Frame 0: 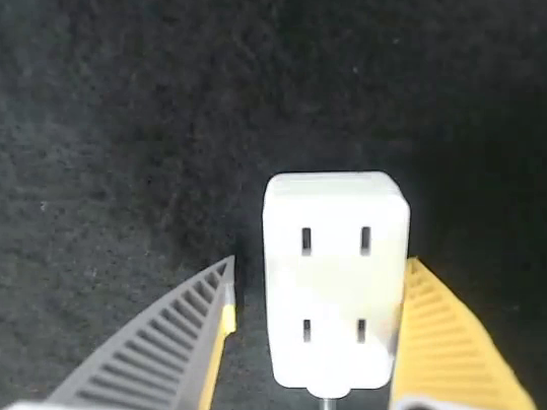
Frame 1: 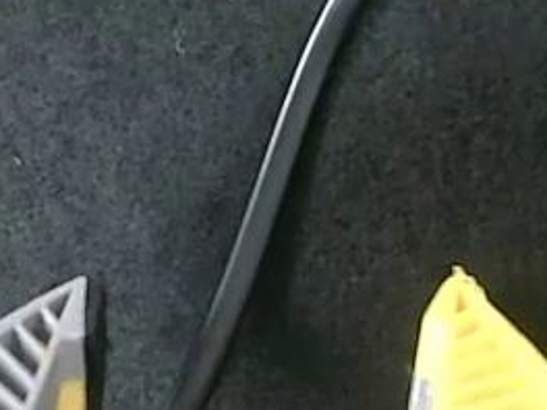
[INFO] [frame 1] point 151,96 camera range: 145 mm.
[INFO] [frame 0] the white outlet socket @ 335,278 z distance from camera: 101 mm.
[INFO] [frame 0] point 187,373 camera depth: 87 mm.
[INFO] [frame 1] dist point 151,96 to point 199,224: 21 mm.
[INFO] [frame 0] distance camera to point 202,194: 116 mm.
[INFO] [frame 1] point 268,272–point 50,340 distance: 39 mm.
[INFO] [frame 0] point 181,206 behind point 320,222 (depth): 22 mm.
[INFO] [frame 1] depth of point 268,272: 140 mm.
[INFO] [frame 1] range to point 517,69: 132 mm.
